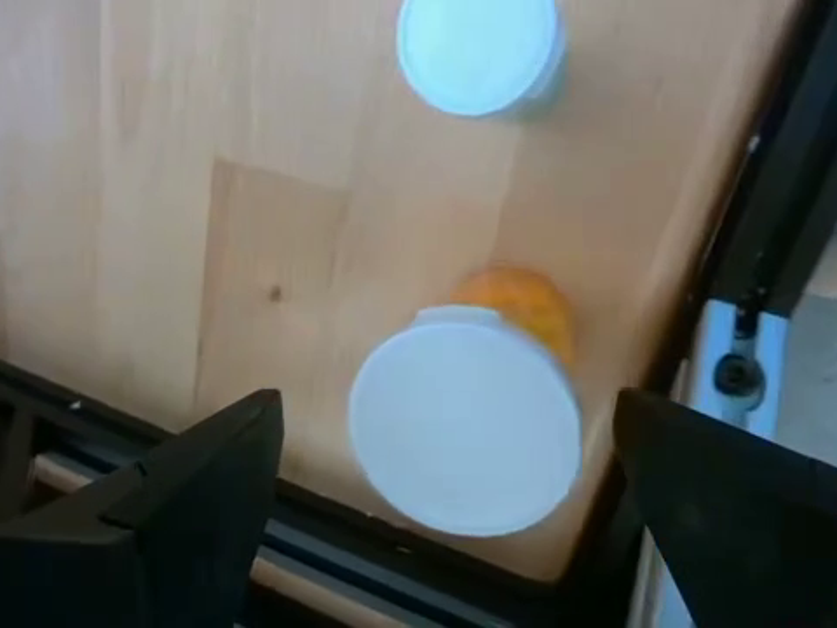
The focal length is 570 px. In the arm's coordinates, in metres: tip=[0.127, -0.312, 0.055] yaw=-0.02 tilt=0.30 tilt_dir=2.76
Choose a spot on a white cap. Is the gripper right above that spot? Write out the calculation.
White cap: at (462, 403)
Going straight down, the gripper lands at: (444, 418)
Gap right in the image ≈ 0.004 m
Gap up in the image ≈ 0.005 m
Image right, in the arm's axes = (cos(yaw), sin(yaw)) = (cos(-0.02), sin(-0.02)) = (1.000, -0.020)
Image up, in the arm's axes = (-sin(yaw), cos(yaw)) = (0.020, 1.000)
Move = gap right · image right + gap up · image up = 0.004 · (1.000, -0.020) + 0.005 · (0.020, 1.000) = (0.004, 0.005) m
New position = tip + move = (0.127, -0.312) + (0.004, 0.005) = (0.131, -0.307) m
Length of the move = √(0.004² + 0.005²) = 0.006 m
Lined up (within 0.02 m)? 0.006 < 0.02, so yes
